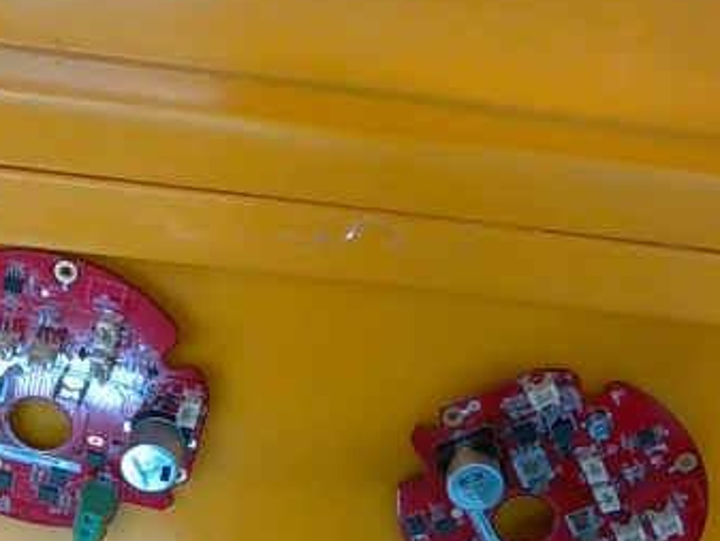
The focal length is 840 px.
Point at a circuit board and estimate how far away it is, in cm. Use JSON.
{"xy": [616, 486], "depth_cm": 24.8}
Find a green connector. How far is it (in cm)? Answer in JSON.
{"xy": [97, 509], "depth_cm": 24.9}
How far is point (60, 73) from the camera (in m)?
0.196
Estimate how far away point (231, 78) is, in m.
0.218
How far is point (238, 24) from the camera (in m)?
0.215
